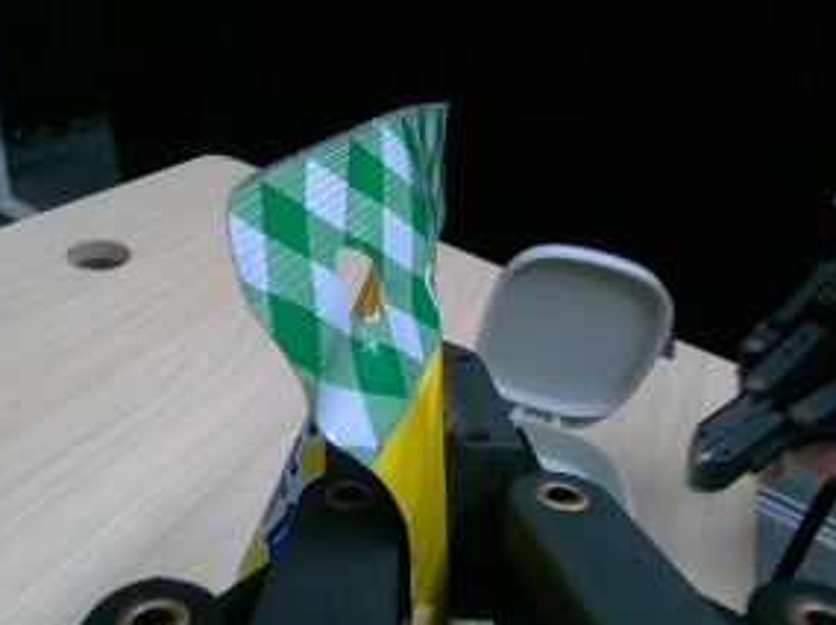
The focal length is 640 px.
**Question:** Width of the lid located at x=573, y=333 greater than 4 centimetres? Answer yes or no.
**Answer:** Yes

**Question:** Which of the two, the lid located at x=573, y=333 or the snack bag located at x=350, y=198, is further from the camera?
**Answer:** The lid

